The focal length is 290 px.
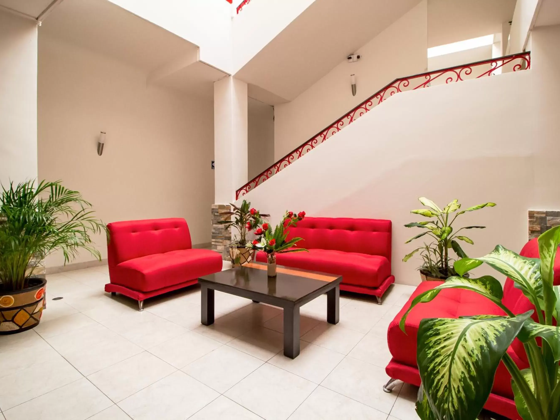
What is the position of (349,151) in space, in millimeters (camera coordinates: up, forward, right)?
(937, 4743, 1122)

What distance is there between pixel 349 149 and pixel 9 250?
4341 millimetres

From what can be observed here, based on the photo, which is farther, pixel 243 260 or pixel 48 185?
pixel 243 260

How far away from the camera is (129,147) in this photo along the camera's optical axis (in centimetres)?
592

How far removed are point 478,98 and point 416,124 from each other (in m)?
0.76

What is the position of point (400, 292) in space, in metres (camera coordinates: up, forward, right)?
(-1.11, 3.97, 1.63)

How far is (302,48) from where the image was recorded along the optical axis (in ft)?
19.2

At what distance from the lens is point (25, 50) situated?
3.14 m

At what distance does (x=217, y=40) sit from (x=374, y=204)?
14.0ft

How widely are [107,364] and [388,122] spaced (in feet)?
14.5

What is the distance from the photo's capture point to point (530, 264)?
1.11 m

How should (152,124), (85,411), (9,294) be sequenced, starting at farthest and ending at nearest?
(152,124)
(9,294)
(85,411)

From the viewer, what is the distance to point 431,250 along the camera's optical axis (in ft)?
13.3

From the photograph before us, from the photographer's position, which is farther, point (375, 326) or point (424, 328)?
point (375, 326)

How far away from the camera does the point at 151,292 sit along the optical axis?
338cm

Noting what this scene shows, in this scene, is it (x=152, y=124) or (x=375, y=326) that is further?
(x=152, y=124)

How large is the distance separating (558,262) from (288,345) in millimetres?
1772

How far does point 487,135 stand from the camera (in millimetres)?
3833

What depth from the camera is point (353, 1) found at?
5211 mm

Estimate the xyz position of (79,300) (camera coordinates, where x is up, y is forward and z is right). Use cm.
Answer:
(-111, 357, -247)

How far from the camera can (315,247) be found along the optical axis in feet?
15.4

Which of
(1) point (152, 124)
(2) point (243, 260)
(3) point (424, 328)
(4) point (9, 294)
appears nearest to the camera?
(3) point (424, 328)

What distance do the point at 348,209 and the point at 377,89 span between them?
10.5ft
